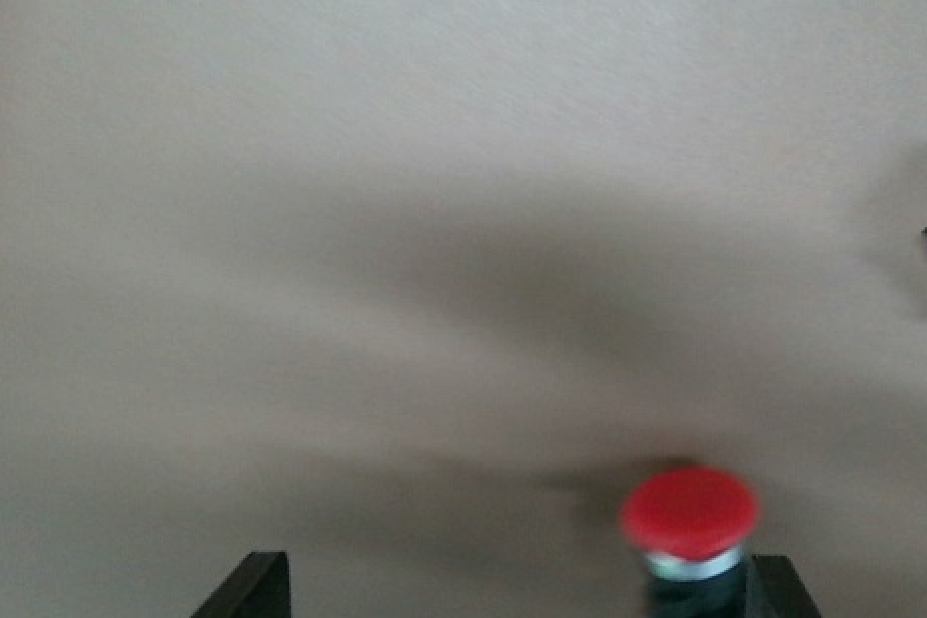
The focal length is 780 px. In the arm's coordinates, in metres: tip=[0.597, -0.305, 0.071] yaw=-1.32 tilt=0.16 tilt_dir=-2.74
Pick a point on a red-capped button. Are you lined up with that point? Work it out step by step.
Red-capped button: at (699, 510)
Where the gripper would land: (530, 420)
Error right in the image ~ 0.048 m
Error up in the image ~ -0.018 m
Image right, in the arm's axes = (cos(yaw), sin(yaw)) = (cos(-1.32), sin(-1.32)) = (0.248, -0.969)
Image up, in the arm's axes = (-sin(yaw), cos(yaw)) = (0.969, 0.248)
Move = error right * image right + error up * image up = 0.048 * (0.248, -0.969) + (-0.018) * (0.969, 0.248) = (-0.006, -0.051) m
New position = tip + move = (0.597, -0.305) + (-0.006, -0.051) = (0.591, -0.356) m
Distance to move = sqrt((-0.006)**2 + (-0.051)**2) = 0.051 m
Lined up (within 0.02 m)? 0.051 >= 0.02, so no
